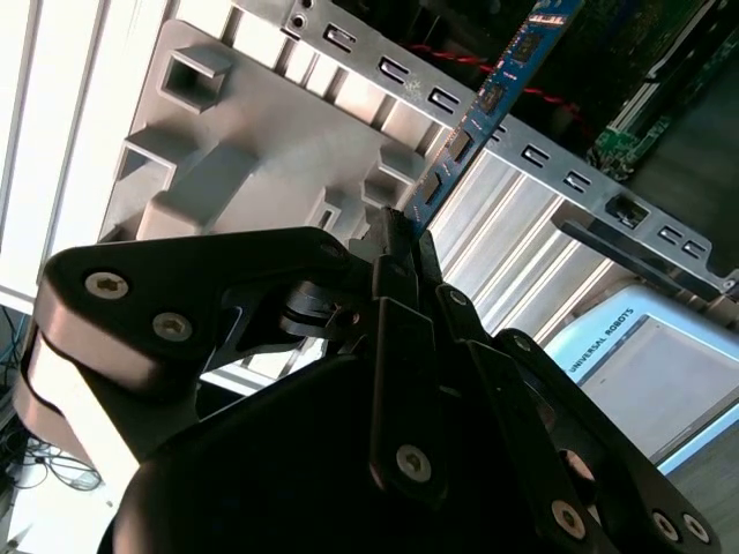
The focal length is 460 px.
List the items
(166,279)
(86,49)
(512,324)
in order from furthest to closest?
(512,324) > (86,49) > (166,279)

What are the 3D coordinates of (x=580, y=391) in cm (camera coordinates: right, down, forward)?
(5.3, 3.0, 11.4)

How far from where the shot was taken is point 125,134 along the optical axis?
1.135 ft

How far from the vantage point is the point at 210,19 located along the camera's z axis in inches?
12.08

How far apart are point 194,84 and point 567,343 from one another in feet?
1.20

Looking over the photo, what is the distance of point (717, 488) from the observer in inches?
74.31

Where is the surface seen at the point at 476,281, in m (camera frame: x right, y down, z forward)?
(0.097, 0.007, 0.412)

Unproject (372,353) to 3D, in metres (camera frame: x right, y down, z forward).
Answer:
(0.001, 0.015, 0.088)

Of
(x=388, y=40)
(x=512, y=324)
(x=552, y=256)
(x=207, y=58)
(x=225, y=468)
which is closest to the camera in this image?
(x=225, y=468)

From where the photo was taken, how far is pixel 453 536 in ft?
0.21

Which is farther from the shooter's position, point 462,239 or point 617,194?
point 462,239

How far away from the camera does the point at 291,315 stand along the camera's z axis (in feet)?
0.36

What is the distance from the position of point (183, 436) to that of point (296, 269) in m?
0.05

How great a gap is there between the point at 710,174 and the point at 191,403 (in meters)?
0.33

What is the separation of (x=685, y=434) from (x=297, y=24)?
1.844ft

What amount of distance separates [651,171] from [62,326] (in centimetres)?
37.3

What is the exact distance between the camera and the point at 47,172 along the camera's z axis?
1.184 feet

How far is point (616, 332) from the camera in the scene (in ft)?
1.31

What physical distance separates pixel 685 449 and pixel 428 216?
1.725 ft

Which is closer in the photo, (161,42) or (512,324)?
(161,42)

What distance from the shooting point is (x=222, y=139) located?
1.123 feet

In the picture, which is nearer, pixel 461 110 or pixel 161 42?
pixel 461 110

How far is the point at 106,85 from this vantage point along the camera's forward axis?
1.077 feet
